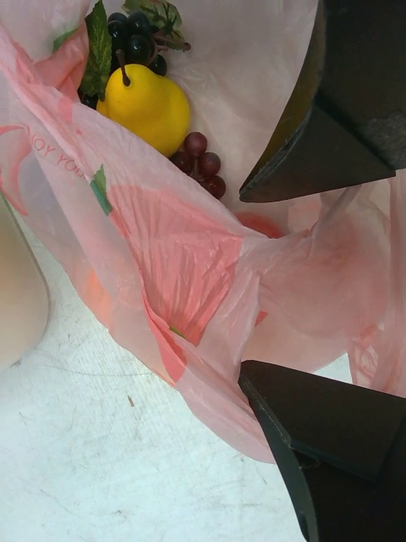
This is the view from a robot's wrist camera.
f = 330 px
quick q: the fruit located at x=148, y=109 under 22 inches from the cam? Yes
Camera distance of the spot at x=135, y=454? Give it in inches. 13.2 inches
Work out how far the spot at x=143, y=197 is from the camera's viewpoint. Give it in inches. 7.0 inches
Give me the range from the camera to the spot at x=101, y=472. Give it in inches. 13.5 inches
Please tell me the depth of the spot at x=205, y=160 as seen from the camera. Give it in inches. 11.2 inches
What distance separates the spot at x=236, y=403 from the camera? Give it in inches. 5.3 inches
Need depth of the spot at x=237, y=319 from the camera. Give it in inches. 6.4 inches
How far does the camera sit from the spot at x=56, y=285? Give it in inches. 12.9 inches
